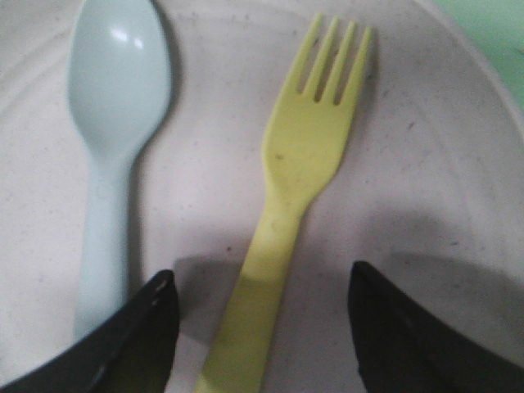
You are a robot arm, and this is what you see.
Q1. Tell me whether the jaws would still fall short of the pale blue spoon @ (119,83) once pushed 2 cm along their axis. Write 1 for yes and 0 for no.
A1. 1

Q2. find the forward offset of the plate @ (422,201) from the fingertips along the gripper's pointing direction
A2. 2.4 cm

Q3. from the fingertips, is the fork @ (309,120) under 3 cm away
Write 1 for yes and 0 for no.
A3. 0

Q4. what's the side-to-side gap from the fingers to the plate @ (422,201)
A4. 5.0 cm right

Q5. I need to center on the pale blue spoon @ (119,83). Shift left or right?
A5. Left

